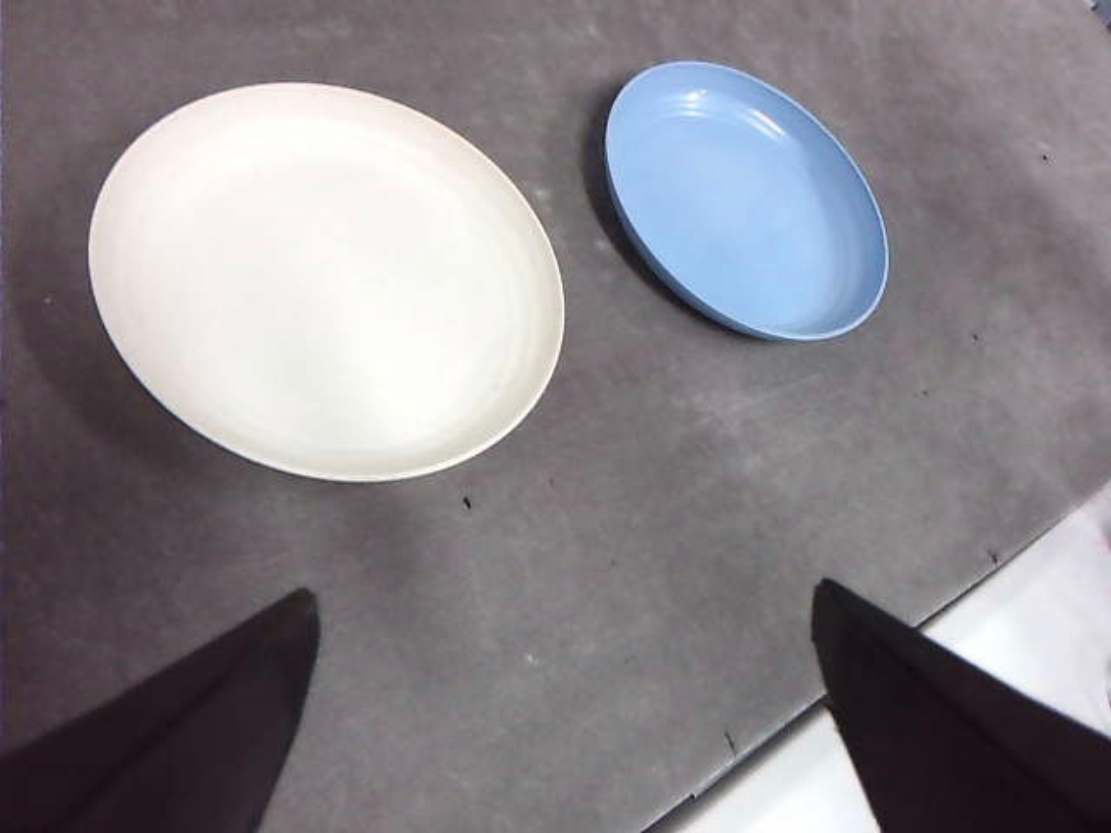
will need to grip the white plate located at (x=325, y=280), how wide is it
about 7.9 inches

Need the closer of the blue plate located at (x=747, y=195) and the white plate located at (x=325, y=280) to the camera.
the white plate

